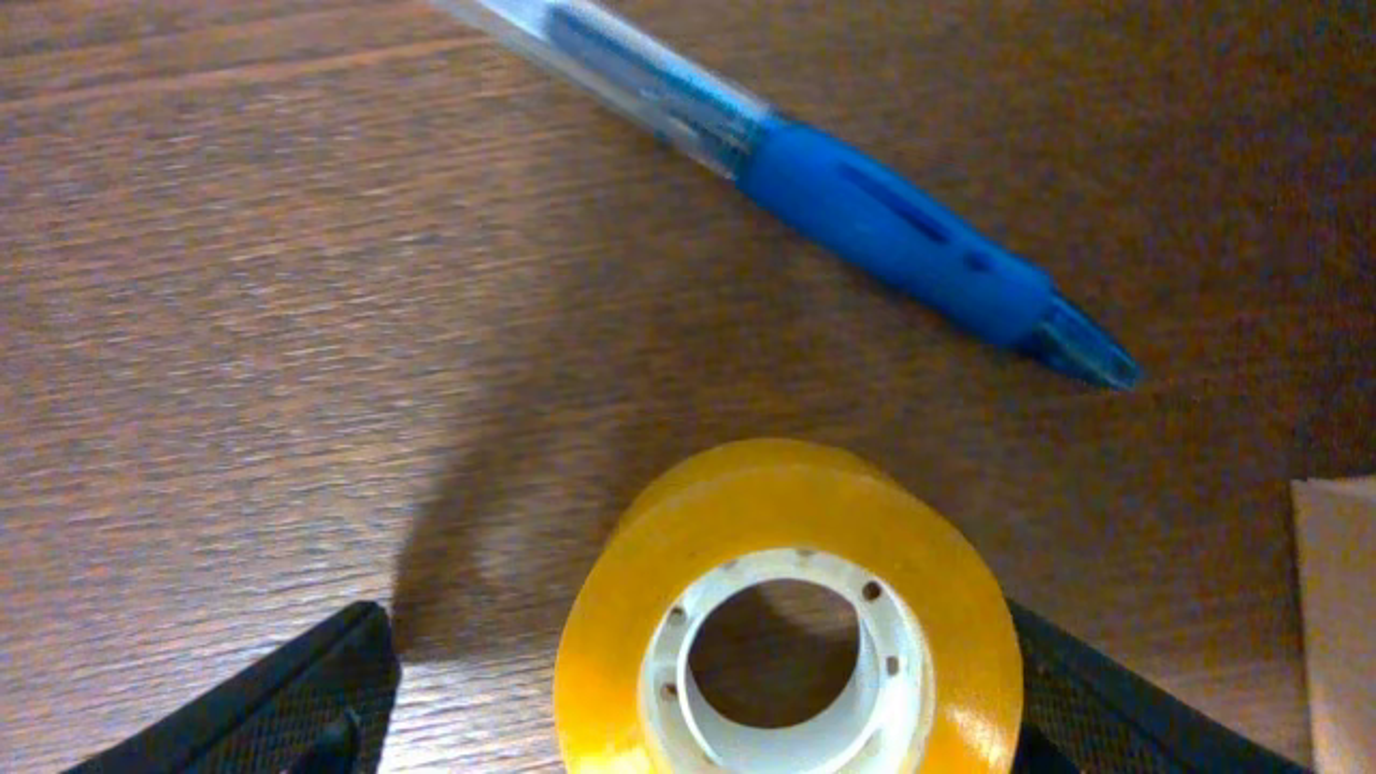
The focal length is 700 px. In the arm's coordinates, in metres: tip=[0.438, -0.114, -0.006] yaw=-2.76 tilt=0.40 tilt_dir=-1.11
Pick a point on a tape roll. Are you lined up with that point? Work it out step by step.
Tape roll: at (766, 512)
Spot straight below the gripper: (681, 635)
Offset right in the picture ~ 0.010 m
Offset up in the picture ~ 0.022 m
Picture right, in the arm's axes = (cos(yaw), sin(yaw)) = (cos(-2.76), sin(-2.76)) = (-0.928, -0.372)
Picture up, in the arm's axes = (-sin(yaw), cos(yaw)) = (0.372, -0.928)
Move = offset right * picture right + offset up * picture up = 0.010 * (-0.928, -0.372) + 0.022 * (0.372, -0.928) = (-0.001, -0.024) m
Goal = tip + move = (0.438, -0.114) + (-0.001, -0.024) = (0.437, -0.138) m
Length of the move = sqrt((-0.001)**2 + (-0.024)**2) = 0.024 m
Lined up (within 0.02 m)? 0.024 >= 0.02, so no
